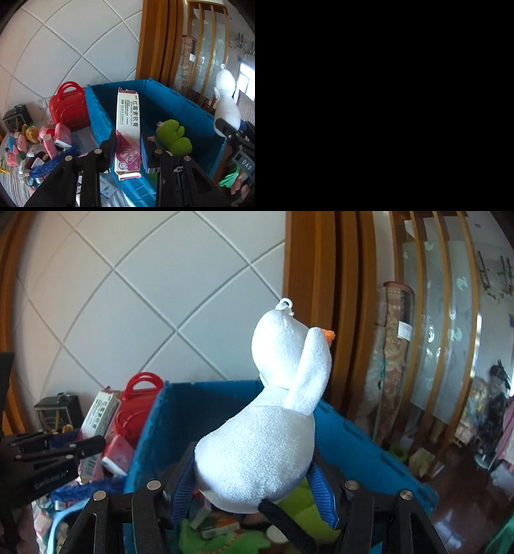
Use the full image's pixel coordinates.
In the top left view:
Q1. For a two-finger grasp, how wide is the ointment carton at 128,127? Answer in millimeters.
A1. approx. 27 mm

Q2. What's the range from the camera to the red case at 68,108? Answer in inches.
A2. approx. 18.1 in

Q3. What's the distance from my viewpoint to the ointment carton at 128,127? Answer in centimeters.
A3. approx. 11.0 cm

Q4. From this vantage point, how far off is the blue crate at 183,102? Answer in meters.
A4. approx. 0.416 m

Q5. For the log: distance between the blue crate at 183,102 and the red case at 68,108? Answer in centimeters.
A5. approx. 58.6 cm

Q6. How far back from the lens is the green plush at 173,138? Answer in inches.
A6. approx. 15.1 in

